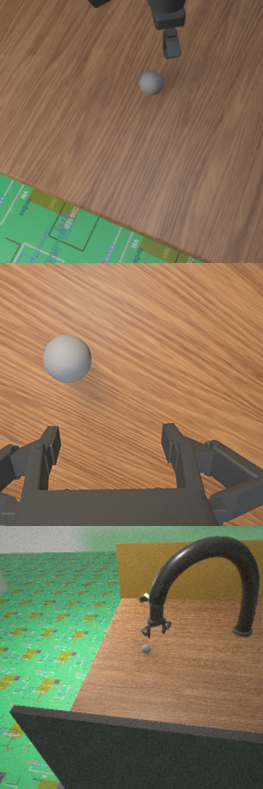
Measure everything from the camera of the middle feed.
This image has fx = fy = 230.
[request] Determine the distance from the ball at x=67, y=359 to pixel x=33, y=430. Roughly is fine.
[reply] around 5 in
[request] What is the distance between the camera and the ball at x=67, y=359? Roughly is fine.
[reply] around 7 in
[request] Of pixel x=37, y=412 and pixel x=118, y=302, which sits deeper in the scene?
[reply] pixel x=37, y=412
